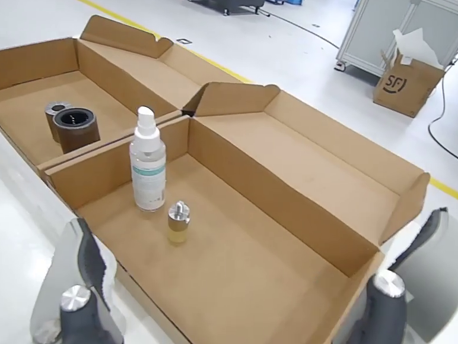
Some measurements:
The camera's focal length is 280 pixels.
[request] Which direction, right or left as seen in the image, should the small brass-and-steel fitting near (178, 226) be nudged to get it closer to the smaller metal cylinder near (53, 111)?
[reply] Left.
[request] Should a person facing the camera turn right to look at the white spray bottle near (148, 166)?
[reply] Yes.
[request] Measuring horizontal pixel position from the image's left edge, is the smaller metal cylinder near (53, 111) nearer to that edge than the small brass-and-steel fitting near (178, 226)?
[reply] Yes.
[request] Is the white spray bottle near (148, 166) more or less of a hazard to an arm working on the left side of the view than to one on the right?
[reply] More.
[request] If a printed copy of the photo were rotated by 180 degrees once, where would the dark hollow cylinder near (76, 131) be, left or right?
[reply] Right.
